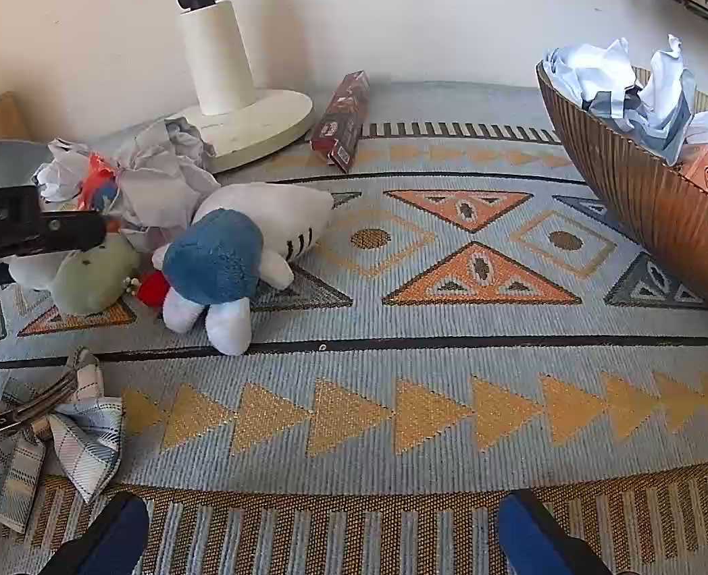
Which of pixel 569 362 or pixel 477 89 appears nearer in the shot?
pixel 569 362

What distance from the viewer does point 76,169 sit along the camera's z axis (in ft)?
0.906

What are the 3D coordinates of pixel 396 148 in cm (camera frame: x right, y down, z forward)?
(2.9, -9.5, 27.1)

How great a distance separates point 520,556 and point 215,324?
0.123m

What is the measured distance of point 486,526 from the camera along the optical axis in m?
0.100

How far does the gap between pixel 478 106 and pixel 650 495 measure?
12.61 inches

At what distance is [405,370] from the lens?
0.143 m

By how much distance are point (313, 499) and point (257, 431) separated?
0.031 metres

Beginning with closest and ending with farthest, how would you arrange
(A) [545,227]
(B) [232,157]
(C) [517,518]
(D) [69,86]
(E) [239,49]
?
(C) [517,518] < (A) [545,227] < (B) [232,157] < (E) [239,49] < (D) [69,86]

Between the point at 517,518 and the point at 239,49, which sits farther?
the point at 239,49

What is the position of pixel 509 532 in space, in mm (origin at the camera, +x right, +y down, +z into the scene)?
(43, 62, 90)

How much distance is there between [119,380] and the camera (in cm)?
14.8

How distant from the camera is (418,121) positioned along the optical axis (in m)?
0.307

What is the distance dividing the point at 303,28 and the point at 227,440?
1.203 feet

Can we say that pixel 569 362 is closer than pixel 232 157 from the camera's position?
Yes

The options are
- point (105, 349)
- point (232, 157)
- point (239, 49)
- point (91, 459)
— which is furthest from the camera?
point (239, 49)

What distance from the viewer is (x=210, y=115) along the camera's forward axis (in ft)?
1.064

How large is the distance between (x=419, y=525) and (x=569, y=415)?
0.211ft

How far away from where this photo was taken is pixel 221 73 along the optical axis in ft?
0.984

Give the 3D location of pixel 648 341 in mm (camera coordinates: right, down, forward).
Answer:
(125, 15, 145)

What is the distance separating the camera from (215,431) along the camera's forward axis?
0.129 metres

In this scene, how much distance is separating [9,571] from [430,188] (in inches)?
10.68

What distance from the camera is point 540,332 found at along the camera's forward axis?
0.151m
